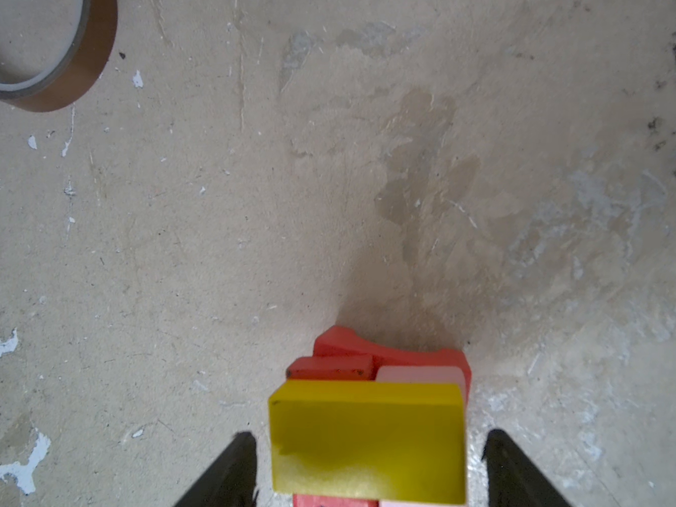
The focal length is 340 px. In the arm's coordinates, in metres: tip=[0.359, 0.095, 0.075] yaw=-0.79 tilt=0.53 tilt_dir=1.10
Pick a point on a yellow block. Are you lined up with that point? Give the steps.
Yellow block: at (364, 439)
Going straight down, the gripper lands at: (368, 442)
Gap right in the picture ≈ -0.001 m
Gap up in the picture ≈ 0.000 m
Picture right, in the arm's axes = (cos(yaw), sin(yaw)) = (cos(-0.79), sin(-0.79)) = (0.704, -0.710)
Picture up, in the arm's axes = (-sin(yaw), cos(yaw)) = (0.710, 0.704)
Move = gap right × picture right + gap up × picture up = -0.001 × (0.704, -0.710) + 0.000 × (0.710, 0.704) = (-0.001, 0.001) m
Target = tip + move = (0.359, 0.095) + (-0.001, 0.001) = (0.358, 0.096) m
Distance to move = √((-0.001)² + 0.001²) = 0.001 m
Lined up (within 0.02 m)? 0.001 < 0.02, so yes
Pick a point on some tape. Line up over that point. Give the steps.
Tape: at (41, 94)
Going straight down, the gripper lands at: (368, 442)
Gap right in the picture ≈ -0.177 m
Gap up in the picture ≈ 0.132 m
Picture right, in the arm's axes = (cos(yaw), sin(yaw)) = (cos(-0.79), sin(-0.79)) = (0.704, -0.710)
Picture up, in the arm's axes = (-sin(yaw), cos(yaw)) = (0.710, 0.704)
Move = gap right × picture right + gap up × picture up = -0.177 × (0.704, -0.710) + 0.132 × (0.710, 0.704) = (-0.031, 0.219) m
Target = tip + move = (0.359, 0.095) + (-0.031, 0.219) = (0.328, 0.314) m
Distance to move = √((-0.031)² + 0.219²) = 0.221 m
Already lined up (within 0.02 m)? 0.221 ≥ 0.02, so no
